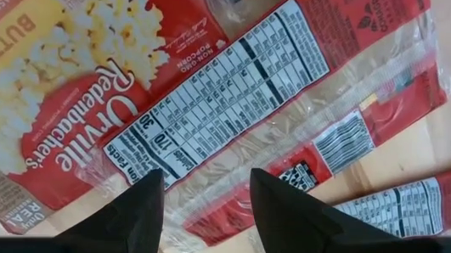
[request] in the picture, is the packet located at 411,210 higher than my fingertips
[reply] No.
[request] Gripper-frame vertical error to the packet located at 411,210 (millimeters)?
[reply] 60mm down.
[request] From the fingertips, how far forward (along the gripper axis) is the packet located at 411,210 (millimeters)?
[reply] 60mm.
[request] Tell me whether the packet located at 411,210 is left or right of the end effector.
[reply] Right.
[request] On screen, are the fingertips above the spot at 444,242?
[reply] Yes.
